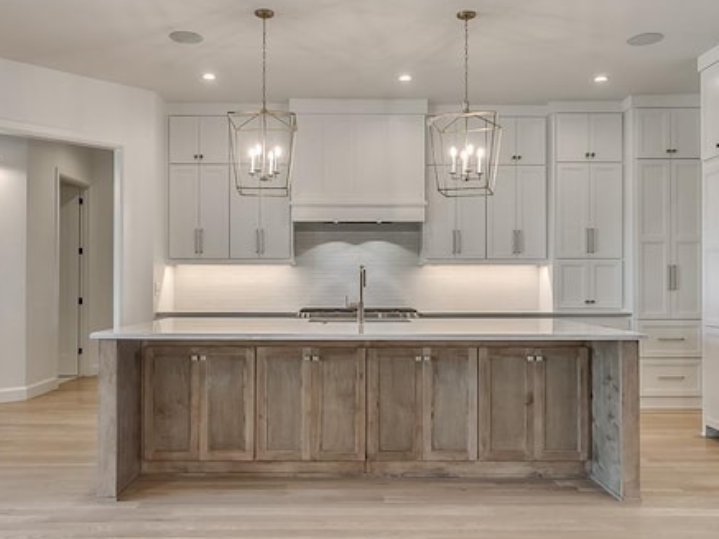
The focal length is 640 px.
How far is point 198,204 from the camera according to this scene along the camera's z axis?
252 inches

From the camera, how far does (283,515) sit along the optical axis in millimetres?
3112

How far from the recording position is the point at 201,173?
6.41m

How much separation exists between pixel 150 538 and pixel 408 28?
3.48m

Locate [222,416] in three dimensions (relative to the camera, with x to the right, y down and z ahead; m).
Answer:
(-0.78, 0.85, 3.69)

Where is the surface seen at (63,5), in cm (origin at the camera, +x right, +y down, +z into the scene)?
(-186, -166, 405)

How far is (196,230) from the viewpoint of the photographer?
252 inches

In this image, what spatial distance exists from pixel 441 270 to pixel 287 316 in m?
1.67

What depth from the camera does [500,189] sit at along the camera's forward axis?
20.9ft

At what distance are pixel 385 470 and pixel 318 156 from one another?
11.4ft

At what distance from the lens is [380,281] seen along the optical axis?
6.65m

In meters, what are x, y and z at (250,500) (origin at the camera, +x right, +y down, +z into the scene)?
(-0.56, 1.20, 3.33)

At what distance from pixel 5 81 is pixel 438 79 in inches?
139

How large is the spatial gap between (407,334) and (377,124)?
3.45 metres

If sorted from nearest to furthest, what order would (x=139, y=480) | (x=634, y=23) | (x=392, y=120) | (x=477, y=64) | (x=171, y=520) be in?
(x=171, y=520) → (x=139, y=480) → (x=634, y=23) → (x=477, y=64) → (x=392, y=120)

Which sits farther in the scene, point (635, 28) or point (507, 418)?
point (635, 28)

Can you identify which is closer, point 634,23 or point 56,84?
point 634,23

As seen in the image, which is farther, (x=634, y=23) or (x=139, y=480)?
(x=634, y=23)

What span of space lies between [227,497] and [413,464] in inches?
41.6

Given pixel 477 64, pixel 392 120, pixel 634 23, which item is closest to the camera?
pixel 634 23

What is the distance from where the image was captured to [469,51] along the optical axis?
16.1ft

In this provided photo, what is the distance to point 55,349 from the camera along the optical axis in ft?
22.4

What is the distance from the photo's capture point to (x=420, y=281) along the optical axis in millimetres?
6676
